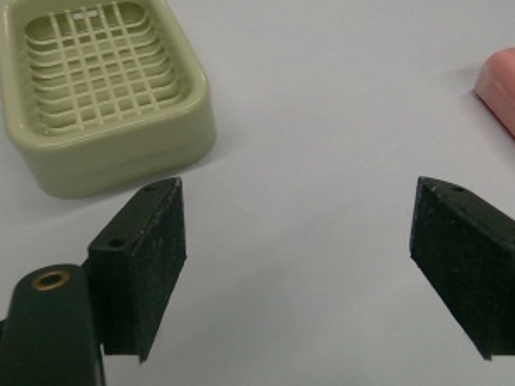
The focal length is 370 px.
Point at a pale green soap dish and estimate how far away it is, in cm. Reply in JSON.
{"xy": [104, 84], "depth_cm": 19.2}
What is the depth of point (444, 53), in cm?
24.2
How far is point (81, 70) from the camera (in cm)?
19.4
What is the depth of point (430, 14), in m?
0.268
